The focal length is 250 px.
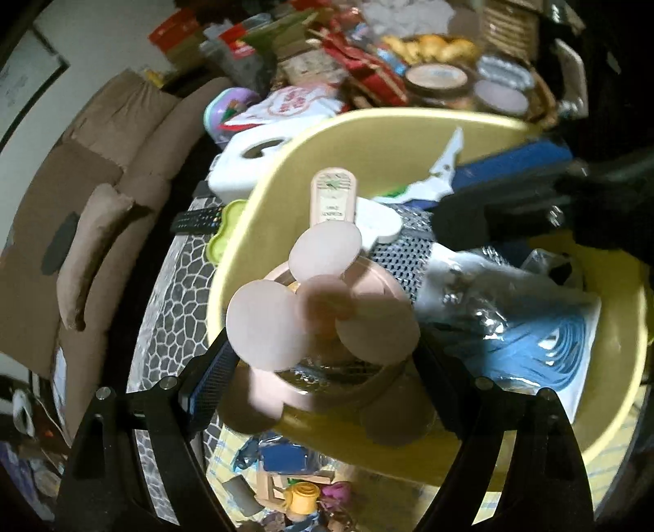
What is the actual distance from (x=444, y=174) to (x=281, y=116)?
1.049ft

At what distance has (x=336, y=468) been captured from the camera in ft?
0.64

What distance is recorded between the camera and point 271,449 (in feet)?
0.61

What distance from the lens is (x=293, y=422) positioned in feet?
0.33

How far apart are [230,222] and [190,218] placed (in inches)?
11.76

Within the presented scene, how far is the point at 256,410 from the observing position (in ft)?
0.31

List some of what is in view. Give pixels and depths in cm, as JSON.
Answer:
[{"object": "yellow basin", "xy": [262, 213], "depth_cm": 16.2}, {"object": "pink hand fan", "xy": [323, 311], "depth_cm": 9.0}]

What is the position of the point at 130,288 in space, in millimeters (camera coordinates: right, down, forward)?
(-681, 83, 696)

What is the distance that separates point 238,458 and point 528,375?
28.3 centimetres

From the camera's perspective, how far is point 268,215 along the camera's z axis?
0.546 ft

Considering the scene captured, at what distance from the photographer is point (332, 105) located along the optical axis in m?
0.34

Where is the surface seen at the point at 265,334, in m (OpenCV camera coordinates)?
(-0.021, 0.024, 0.085)

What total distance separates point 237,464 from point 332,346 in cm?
24.6

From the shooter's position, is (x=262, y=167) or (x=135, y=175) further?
(x=135, y=175)

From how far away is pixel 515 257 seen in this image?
0.422 feet

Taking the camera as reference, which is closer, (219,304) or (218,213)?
(219,304)

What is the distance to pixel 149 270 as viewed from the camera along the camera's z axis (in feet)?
2.50

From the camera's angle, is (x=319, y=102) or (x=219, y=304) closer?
(x=219, y=304)
